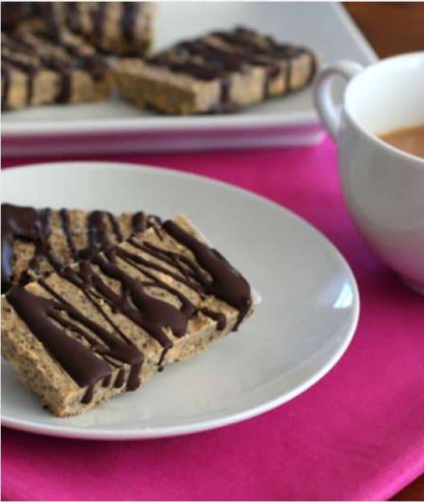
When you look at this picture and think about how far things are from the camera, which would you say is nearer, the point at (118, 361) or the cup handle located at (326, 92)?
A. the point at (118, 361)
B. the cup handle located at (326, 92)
A

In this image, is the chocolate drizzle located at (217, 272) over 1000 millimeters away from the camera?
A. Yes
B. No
B

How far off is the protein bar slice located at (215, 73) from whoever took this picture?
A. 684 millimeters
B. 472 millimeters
A

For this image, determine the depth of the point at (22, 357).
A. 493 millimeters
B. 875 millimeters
A

